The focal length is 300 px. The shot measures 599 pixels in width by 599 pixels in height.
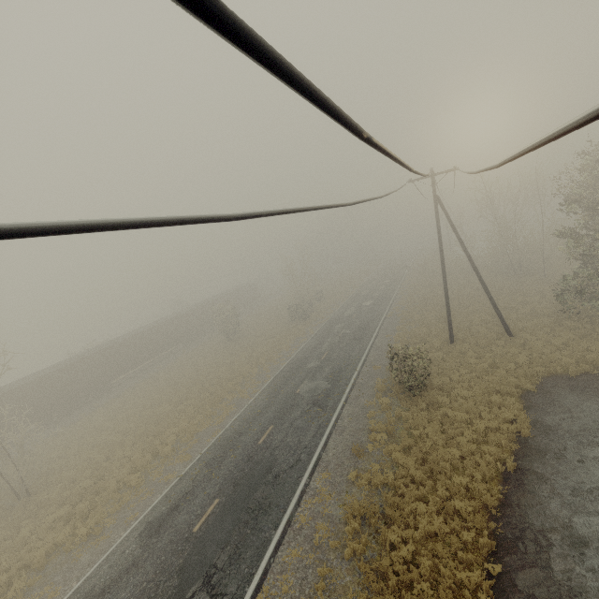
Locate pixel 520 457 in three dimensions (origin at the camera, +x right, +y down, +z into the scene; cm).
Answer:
(873, 622, 1181)

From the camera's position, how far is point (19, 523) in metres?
15.9

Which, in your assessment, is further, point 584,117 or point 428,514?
point 428,514

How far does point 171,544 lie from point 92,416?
2228 centimetres

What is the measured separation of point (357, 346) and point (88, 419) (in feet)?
85.4

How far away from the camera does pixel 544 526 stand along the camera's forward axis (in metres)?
9.34

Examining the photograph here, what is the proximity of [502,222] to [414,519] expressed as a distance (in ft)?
107

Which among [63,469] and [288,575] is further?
[63,469]

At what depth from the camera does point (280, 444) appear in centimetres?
1608

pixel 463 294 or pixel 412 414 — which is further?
pixel 463 294

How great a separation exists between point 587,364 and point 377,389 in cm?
1099

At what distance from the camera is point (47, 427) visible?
27.7 metres

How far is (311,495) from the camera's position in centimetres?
1261

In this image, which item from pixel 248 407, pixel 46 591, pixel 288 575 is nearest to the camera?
pixel 288 575

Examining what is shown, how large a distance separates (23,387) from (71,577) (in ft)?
67.5

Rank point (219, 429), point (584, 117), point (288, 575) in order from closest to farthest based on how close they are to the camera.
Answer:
point (584, 117), point (288, 575), point (219, 429)

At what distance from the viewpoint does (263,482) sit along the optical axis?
1377cm

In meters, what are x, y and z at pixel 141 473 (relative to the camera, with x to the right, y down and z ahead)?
(-9.31, 10.24, 17.67)

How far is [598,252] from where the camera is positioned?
16.4m

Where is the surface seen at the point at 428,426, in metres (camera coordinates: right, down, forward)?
(6.22, 6.13, 14.48)

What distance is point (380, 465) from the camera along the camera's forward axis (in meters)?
13.1

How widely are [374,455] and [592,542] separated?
717 cm
